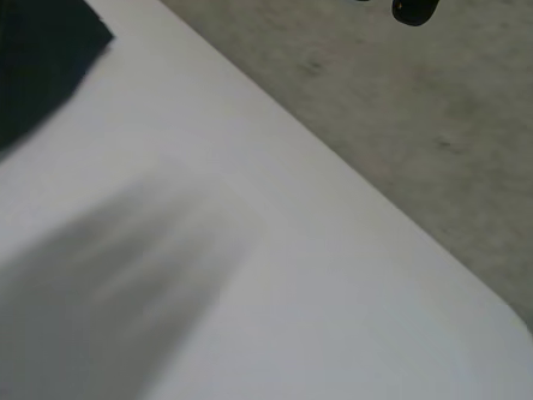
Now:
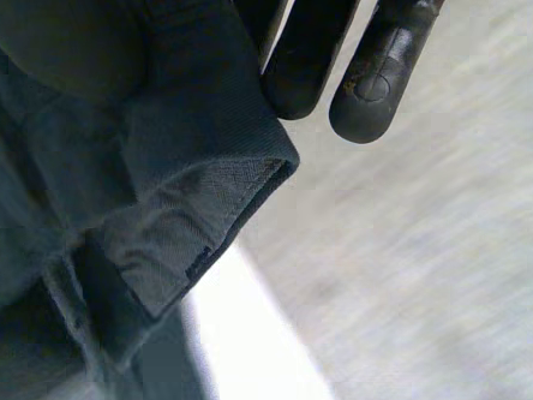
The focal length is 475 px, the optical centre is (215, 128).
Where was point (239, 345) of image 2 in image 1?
[239, 126]
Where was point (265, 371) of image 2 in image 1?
[265, 142]
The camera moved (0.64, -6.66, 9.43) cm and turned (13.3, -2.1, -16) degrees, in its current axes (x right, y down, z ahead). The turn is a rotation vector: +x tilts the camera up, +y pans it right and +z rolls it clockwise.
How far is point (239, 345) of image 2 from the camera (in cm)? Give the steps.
Same point in image 1: (239, 126)
Lens distortion: small
Corrected for the turn = (239, 126) rotated by (-13.3, 2.1, 16) degrees = (241, 246)
Disparity in y = 246 - 345 = -99 px
Pixels from centre = 246 - 128 = 118 px
Depth = (focal length * move down - pixels from centre * move ahead) / disparity = (475 * (-6.66) - 118 * 9.43) / (-99) = (-3163.5 - 1112.74) / (-99) = -4276.24 / (-99) = 43.2 cm
